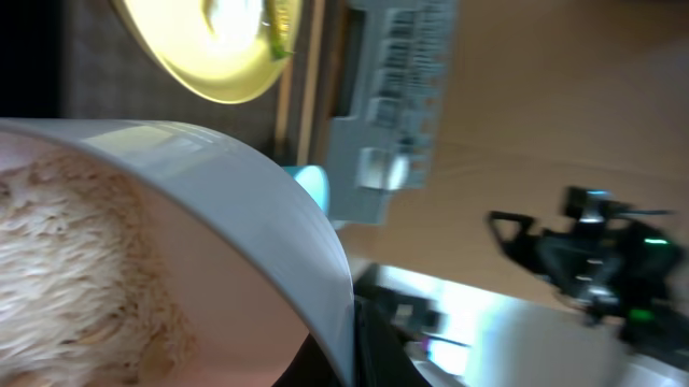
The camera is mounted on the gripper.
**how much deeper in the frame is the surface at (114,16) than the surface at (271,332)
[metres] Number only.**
0.057

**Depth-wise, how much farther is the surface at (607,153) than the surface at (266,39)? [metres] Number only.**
0.600

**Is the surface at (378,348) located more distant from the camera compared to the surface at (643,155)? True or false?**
false

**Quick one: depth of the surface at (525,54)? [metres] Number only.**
0.920

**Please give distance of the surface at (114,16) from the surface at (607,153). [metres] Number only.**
1.071

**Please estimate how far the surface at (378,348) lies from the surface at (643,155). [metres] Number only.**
1.107

